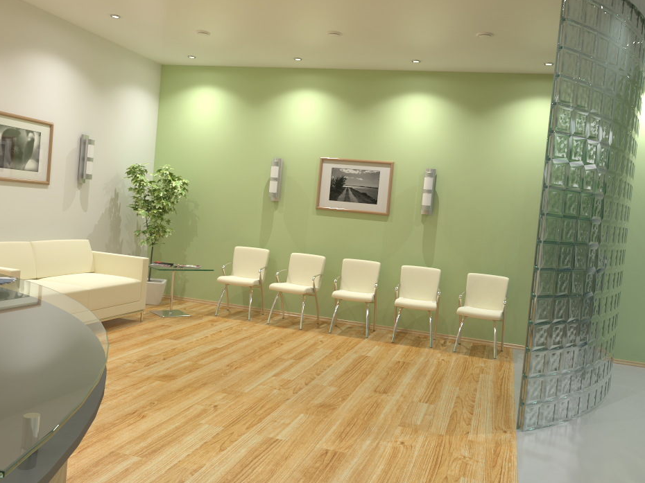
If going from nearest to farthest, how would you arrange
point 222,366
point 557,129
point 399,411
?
1. point 557,129
2. point 399,411
3. point 222,366

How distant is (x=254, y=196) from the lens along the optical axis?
8495 mm

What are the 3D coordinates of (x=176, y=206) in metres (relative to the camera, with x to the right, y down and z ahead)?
(-2.10, -0.51, 8.84)

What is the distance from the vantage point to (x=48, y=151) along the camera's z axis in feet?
22.6

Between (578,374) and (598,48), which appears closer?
(598,48)

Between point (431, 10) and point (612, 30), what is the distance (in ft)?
5.05

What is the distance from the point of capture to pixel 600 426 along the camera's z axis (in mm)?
4796

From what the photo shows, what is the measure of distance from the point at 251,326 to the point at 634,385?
4.22 m

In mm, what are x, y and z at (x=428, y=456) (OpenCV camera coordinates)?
(668, 1358, 3892)

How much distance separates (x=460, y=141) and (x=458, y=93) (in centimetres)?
59

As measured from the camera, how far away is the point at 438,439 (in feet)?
13.8

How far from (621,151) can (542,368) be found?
196 centimetres

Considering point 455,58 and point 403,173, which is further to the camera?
point 403,173

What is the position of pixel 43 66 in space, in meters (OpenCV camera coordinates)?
(-3.04, -1.91, 6.69)

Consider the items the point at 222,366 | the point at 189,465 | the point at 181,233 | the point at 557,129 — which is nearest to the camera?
the point at 189,465

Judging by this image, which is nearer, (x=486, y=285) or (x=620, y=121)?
(x=620, y=121)

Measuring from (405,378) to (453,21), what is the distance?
132 inches

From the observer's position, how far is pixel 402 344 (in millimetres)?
7212

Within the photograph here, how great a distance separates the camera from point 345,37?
6.58 metres

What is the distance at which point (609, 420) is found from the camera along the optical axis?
4.96 metres

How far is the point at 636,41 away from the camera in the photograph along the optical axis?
5.11 metres

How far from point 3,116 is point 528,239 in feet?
19.7

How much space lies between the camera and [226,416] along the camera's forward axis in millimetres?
4290
